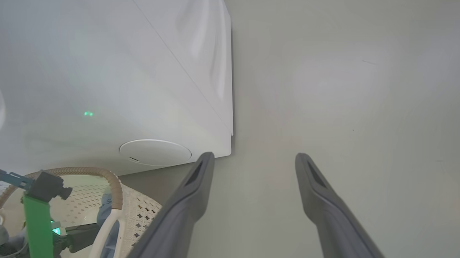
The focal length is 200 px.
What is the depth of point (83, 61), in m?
0.17
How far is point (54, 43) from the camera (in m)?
0.16
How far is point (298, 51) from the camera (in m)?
0.48
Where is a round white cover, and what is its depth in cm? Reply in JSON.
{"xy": [155, 153], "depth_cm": 32.7}
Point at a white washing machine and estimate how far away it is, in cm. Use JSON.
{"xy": [106, 79], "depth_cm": 19.3}
